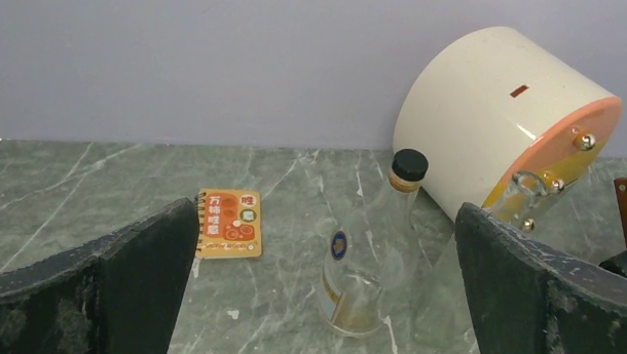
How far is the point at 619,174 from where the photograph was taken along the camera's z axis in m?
0.766

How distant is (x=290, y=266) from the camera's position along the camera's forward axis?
1.849 feet

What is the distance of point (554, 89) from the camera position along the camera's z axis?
0.458 meters

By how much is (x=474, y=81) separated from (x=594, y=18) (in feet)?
0.836

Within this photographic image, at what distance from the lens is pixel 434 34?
1.913 ft

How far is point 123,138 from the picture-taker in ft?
2.199

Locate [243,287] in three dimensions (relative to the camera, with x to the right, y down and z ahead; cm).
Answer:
(-8.2, 13.1, 53.7)

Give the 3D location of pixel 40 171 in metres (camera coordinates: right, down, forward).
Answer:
(-0.362, -0.008, 0.612)

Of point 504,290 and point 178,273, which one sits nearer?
point 504,290

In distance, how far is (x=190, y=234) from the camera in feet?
0.470

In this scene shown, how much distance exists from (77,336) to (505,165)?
44.6 centimetres

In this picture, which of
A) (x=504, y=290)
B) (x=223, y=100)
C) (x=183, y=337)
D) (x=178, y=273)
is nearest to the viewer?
(x=504, y=290)

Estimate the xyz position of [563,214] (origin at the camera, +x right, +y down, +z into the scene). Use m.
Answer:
(0.399, 0.061, 0.681)

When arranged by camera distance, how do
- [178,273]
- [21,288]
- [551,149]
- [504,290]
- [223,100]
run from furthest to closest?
[223,100]
[551,149]
[178,273]
[504,290]
[21,288]

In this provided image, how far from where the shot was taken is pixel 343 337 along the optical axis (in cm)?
51.1

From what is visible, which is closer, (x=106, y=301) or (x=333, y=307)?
(x=106, y=301)

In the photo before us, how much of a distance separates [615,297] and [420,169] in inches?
11.01

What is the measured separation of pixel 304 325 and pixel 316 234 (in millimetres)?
126

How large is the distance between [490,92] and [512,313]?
0.423 meters

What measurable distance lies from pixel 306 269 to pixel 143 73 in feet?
1.097

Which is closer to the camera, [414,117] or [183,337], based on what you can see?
[183,337]

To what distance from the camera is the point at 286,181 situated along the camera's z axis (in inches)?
25.81

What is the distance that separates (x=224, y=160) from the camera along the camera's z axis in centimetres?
66.7
